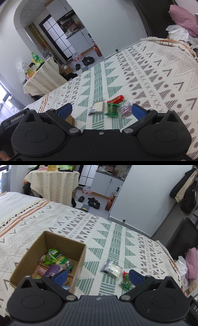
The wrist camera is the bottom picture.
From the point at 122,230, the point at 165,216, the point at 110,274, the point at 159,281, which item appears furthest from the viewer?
the point at 165,216

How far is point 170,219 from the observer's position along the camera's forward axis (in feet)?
3.714

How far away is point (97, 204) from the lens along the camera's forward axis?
5.686 feet

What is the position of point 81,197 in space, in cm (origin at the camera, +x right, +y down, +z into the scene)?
(-37.9, -103.5, 178.5)

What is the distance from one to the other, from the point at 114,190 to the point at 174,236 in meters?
2.146

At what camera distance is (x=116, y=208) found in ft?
4.846

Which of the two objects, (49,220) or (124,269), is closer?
(124,269)

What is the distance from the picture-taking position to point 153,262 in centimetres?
46.9

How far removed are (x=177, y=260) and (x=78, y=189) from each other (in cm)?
285.7

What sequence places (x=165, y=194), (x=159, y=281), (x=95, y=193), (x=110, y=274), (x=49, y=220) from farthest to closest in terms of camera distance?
(x=95, y=193) → (x=165, y=194) → (x=49, y=220) → (x=110, y=274) → (x=159, y=281)

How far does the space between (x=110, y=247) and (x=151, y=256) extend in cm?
27.6

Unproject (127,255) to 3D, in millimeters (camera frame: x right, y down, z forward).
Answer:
(143, 47, 448)

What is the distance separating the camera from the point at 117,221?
155.3cm

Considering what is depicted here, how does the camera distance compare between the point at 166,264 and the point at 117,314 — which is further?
the point at 166,264

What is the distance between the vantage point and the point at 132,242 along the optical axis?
53.4 centimetres

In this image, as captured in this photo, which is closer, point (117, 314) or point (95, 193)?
point (117, 314)

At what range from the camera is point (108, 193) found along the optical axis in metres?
2.277

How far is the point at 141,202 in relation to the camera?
1275 millimetres

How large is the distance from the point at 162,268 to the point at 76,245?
0.502 m

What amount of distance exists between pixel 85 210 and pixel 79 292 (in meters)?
1.518

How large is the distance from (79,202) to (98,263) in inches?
66.83

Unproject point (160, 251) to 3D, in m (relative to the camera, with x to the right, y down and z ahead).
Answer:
(0.434, 0.042, 0.556)

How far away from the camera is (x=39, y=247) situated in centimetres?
24.7
